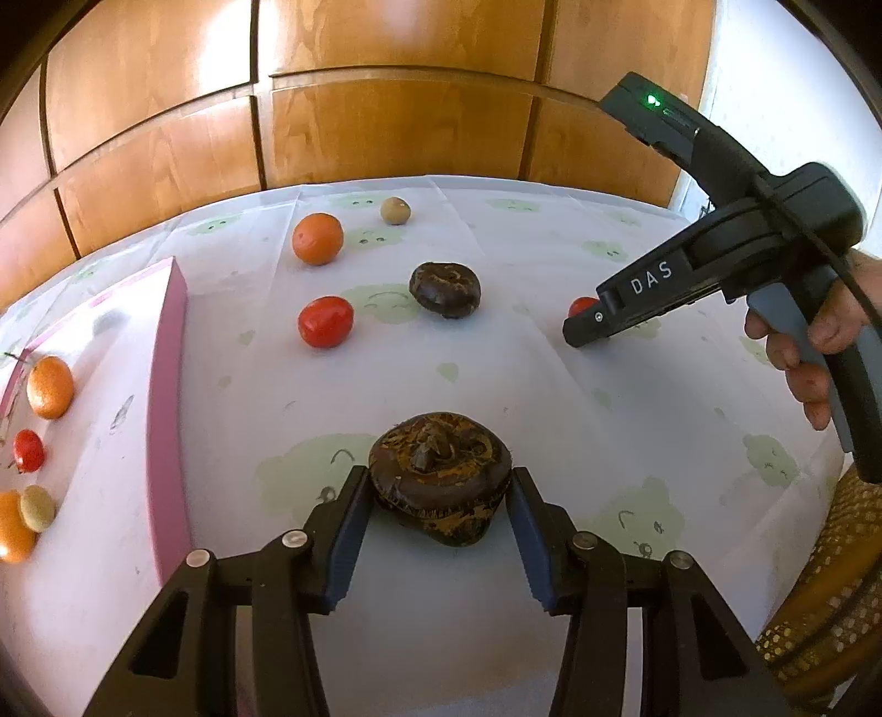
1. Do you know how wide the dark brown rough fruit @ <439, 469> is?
roughly 0.045 m
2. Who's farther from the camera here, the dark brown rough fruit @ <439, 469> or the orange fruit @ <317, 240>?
the orange fruit
